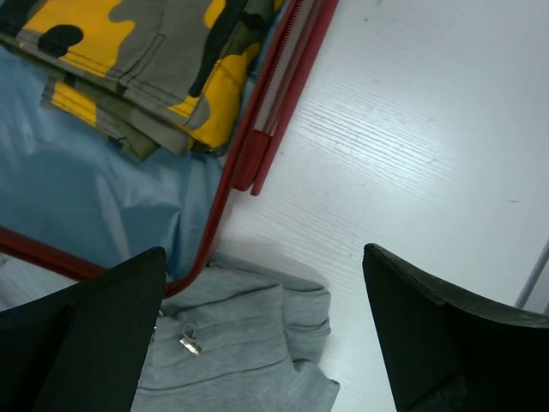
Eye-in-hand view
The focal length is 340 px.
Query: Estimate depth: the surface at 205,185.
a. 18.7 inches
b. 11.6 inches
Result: b. 11.6 inches
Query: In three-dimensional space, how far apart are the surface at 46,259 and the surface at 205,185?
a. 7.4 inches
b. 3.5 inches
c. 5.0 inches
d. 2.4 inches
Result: c. 5.0 inches
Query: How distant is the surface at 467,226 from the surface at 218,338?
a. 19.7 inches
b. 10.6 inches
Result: b. 10.6 inches
